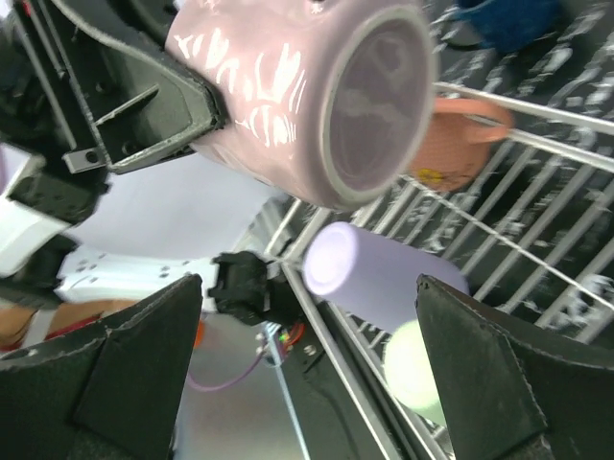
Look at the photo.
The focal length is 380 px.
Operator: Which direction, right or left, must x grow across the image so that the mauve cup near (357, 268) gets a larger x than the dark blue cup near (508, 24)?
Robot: left
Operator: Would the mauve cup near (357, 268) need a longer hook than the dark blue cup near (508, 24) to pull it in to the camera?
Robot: no
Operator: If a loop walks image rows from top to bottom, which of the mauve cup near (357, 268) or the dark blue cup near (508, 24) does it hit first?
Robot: the dark blue cup
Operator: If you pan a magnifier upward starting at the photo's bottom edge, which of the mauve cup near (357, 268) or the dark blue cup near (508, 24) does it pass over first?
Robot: the mauve cup
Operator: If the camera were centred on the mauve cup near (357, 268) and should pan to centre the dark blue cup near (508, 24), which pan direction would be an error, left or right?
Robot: left
